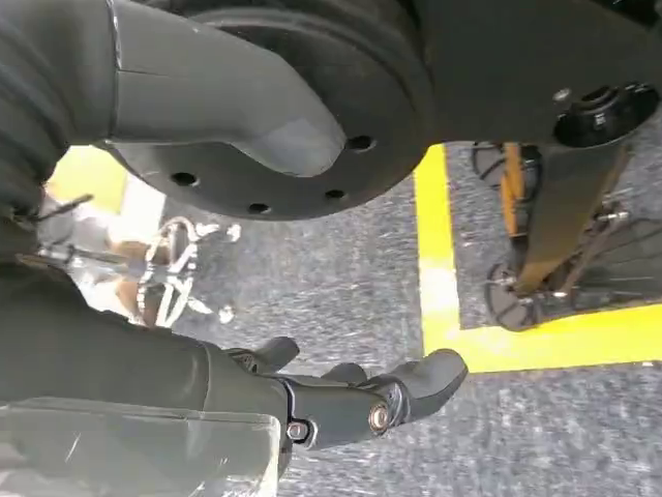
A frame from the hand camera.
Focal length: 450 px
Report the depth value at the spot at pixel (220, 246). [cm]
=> roughly 113.2 cm
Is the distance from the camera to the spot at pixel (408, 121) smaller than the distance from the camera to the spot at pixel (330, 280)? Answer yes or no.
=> yes
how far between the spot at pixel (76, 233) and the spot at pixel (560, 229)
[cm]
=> roughly 110.9 cm
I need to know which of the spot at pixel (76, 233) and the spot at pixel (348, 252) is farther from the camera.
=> the spot at pixel (76, 233)
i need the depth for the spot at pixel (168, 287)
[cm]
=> roughly 114.7 cm
